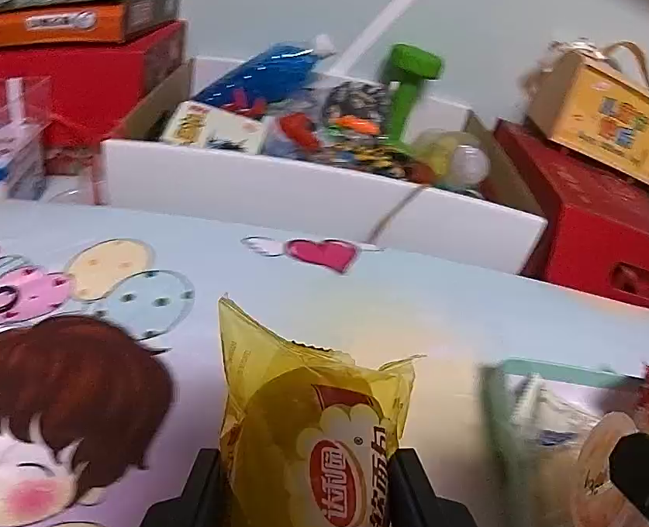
distance camera to point (296, 104): 23 inches
yellow snack packet (x, y): (317, 490)
